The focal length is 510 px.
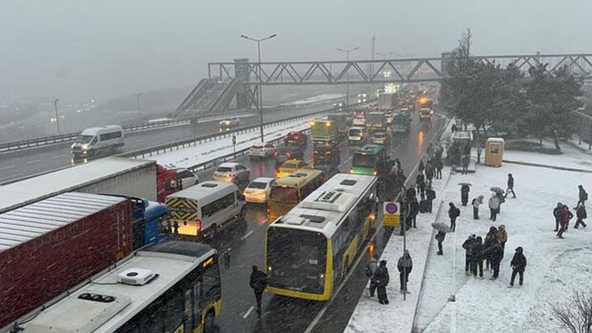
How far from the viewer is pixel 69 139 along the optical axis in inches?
2233

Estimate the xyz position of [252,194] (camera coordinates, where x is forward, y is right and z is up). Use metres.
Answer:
(28.06, -2.39, -1.57)

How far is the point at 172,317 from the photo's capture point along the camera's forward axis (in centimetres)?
1175

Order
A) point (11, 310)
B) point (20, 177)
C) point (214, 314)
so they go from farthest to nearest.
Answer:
point (20, 177) → point (214, 314) → point (11, 310)

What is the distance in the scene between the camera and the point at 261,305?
1612 cm

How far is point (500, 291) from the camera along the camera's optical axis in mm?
17156

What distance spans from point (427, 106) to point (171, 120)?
131 ft

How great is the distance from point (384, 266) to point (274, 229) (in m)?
3.73

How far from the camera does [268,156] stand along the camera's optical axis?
44.8 meters

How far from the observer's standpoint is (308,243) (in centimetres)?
1528

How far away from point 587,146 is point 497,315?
4316 cm

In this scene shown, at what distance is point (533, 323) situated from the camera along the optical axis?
49.0 ft

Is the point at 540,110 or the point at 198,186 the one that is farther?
the point at 540,110

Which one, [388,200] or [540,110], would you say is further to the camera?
[540,110]

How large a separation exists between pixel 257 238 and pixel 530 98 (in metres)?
37.7

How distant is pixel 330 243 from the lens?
15.3 m

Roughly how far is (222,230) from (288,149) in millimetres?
21260

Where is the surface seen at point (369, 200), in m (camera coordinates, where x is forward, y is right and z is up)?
(22.61, 3.27, -1.53)

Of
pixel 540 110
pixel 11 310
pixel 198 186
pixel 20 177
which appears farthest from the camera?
pixel 540 110

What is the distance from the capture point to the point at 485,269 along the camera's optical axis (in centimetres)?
1906

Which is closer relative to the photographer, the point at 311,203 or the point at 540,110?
the point at 311,203

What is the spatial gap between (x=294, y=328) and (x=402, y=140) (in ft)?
139

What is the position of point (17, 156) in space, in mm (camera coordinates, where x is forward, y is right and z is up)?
(47938, -26240, 941)
